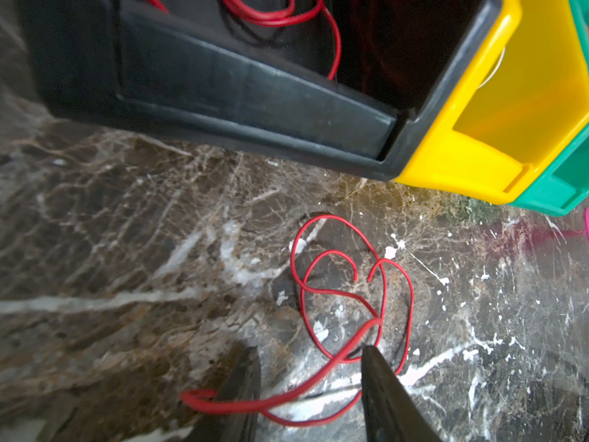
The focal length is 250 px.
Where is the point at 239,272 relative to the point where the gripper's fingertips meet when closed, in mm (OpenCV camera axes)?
(-29, -31, 8)

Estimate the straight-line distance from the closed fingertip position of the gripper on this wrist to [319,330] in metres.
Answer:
0.022

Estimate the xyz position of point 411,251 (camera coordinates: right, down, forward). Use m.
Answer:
(0.076, 0.019, 0.155)

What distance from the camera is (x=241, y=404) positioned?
2.77 inches

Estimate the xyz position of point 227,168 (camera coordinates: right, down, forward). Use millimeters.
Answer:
(-28, -21, 108)

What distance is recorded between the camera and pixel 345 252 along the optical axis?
131 mm

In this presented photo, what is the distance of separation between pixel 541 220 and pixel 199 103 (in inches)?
14.87

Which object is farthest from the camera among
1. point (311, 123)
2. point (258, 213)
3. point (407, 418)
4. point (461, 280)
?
point (461, 280)

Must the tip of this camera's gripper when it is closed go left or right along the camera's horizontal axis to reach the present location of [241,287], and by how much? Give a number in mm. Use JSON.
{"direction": "left", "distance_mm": 28}

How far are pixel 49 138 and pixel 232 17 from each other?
0.288 ft

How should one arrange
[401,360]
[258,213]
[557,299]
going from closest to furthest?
[258,213], [401,360], [557,299]

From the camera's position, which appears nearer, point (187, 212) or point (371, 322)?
point (187, 212)

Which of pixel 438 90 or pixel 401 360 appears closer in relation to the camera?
pixel 438 90

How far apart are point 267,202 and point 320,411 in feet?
0.298

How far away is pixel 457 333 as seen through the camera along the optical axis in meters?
0.165

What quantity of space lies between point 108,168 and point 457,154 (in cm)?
14.9

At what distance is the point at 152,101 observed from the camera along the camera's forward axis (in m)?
0.067

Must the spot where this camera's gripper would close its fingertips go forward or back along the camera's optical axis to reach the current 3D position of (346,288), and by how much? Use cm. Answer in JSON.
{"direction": "forward", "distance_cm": 3.2}

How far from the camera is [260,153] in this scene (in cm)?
8.8

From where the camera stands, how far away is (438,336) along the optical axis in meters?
0.155

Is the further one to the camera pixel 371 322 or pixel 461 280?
pixel 461 280

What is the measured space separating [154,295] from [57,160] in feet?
0.163

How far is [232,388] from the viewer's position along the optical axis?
2.93 inches

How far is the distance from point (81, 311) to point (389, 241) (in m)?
0.141

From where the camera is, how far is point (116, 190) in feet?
0.291

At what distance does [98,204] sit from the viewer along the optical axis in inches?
3.38

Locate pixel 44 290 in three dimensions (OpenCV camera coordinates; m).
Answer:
(-0.072, 0.019, 0.077)
